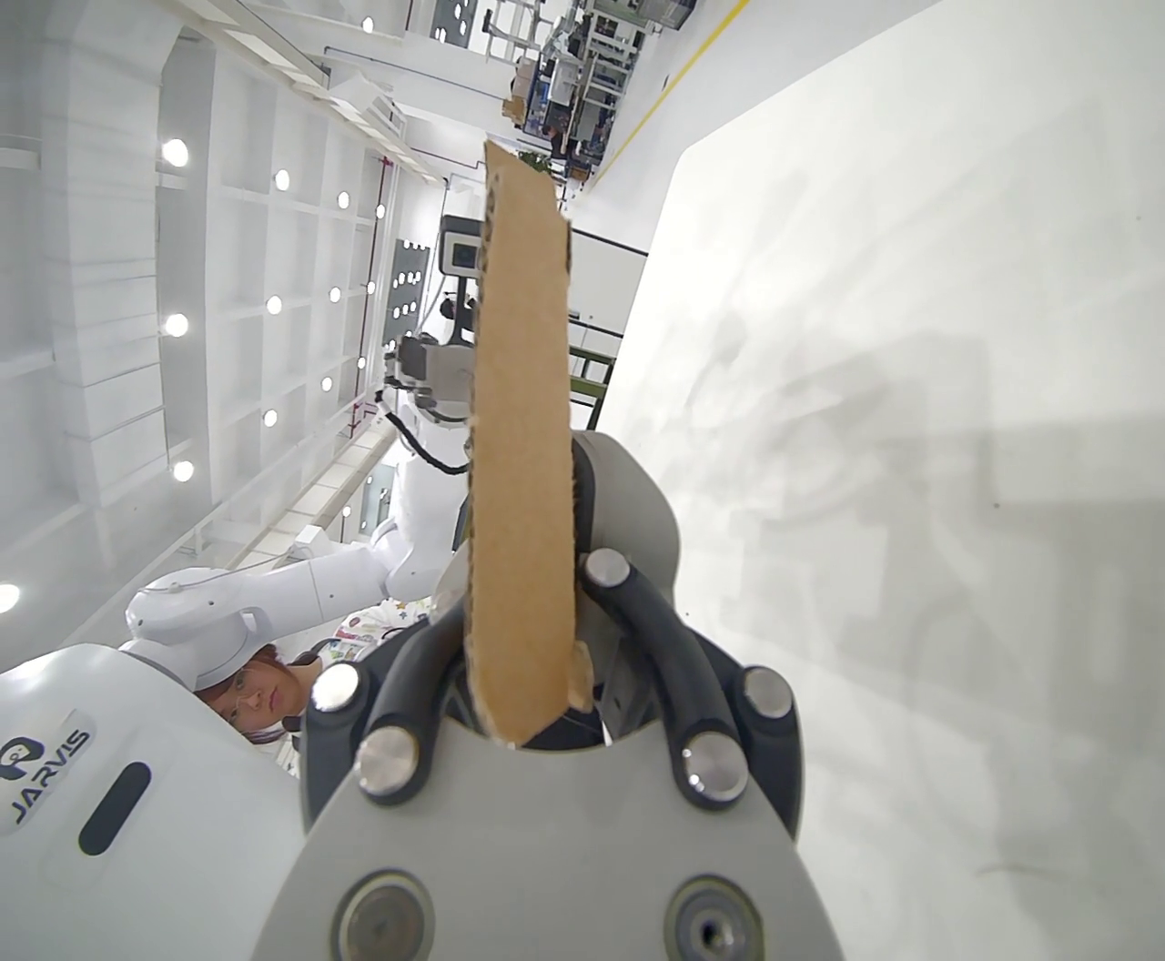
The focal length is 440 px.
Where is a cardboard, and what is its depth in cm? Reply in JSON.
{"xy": [528, 669], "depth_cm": 7.2}
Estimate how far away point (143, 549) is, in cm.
399.2
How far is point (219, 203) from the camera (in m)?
3.950
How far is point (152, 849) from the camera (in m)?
0.282
